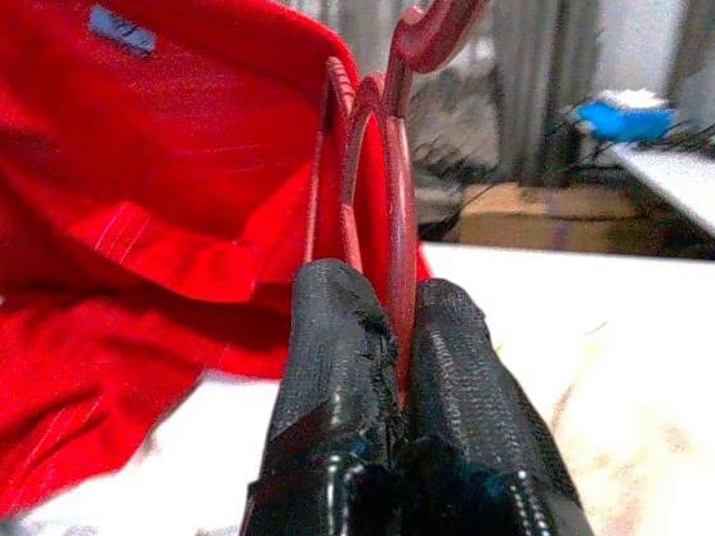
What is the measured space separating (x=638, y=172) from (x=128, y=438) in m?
1.103

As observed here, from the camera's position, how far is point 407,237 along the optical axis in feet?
0.264

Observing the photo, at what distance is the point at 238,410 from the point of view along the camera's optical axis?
12.31 inches

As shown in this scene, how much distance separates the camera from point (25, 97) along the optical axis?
25.8 cm

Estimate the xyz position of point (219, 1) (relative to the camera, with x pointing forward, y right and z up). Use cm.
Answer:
(24.1, -6.5, 12.5)

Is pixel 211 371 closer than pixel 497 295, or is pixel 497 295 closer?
pixel 211 371

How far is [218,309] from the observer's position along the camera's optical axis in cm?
33.1

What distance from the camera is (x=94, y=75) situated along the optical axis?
26.3 centimetres

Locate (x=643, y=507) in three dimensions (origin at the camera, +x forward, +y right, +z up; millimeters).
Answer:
(234, 125, -104)

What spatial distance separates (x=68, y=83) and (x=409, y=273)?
0.258 meters

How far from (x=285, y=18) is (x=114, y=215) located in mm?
150

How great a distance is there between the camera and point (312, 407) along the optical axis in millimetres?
61

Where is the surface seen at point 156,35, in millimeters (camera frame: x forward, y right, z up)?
(256, -101, 116)

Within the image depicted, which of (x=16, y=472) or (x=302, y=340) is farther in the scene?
(x=16, y=472)

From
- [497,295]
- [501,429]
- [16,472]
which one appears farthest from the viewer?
[497,295]

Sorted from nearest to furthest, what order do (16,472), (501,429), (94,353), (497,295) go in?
(501,429) → (16,472) → (94,353) → (497,295)

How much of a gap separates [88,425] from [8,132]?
0.154 m

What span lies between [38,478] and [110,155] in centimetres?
16.6

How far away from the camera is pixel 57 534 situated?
228 millimetres

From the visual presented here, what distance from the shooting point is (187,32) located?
25.4 centimetres

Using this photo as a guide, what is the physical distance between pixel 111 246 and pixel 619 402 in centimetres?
31.3

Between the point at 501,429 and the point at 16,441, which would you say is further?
the point at 16,441

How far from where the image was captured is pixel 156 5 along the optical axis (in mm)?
243
